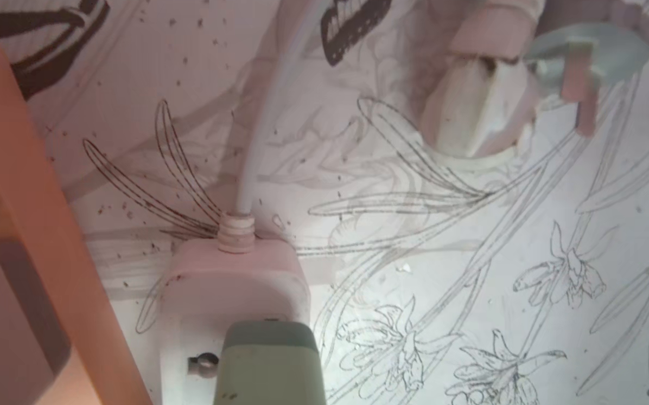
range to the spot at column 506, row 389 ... 7 inches
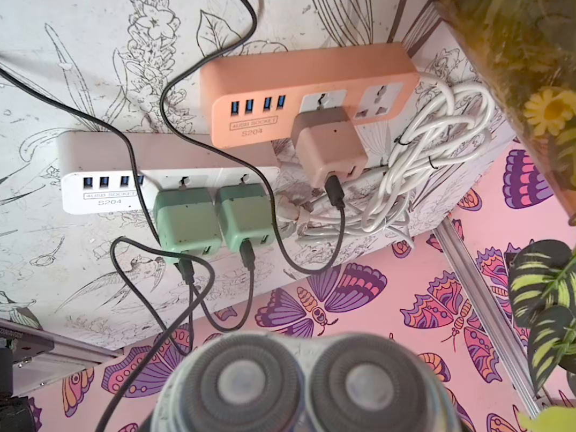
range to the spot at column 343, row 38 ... 10 inches
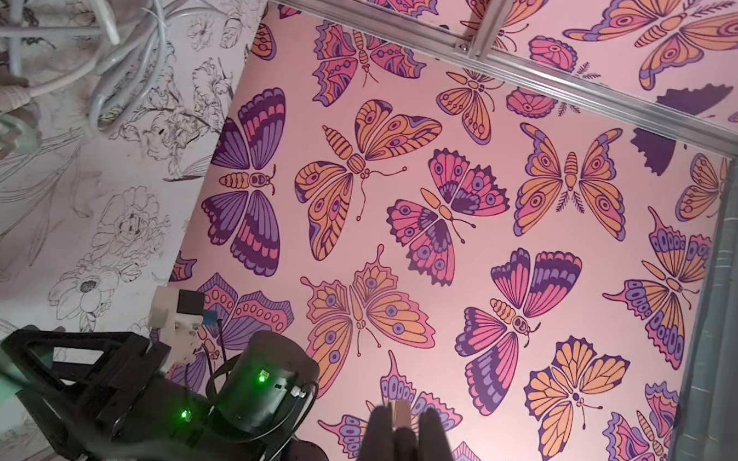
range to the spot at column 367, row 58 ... 28 inches
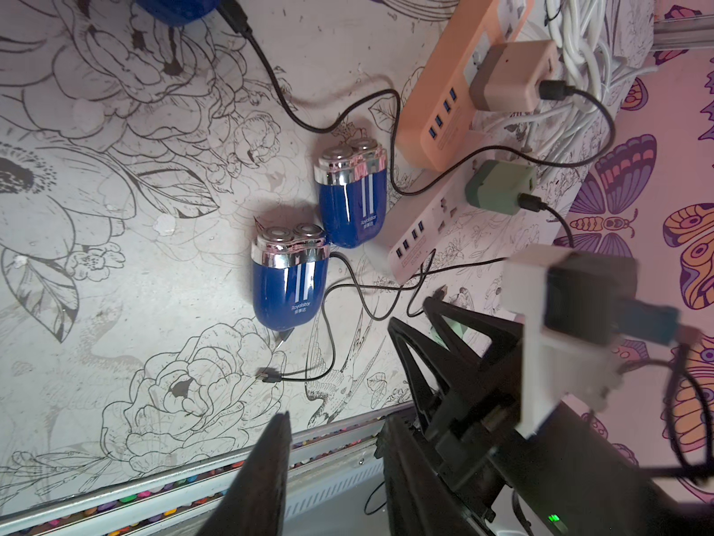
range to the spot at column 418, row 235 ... 11 inches
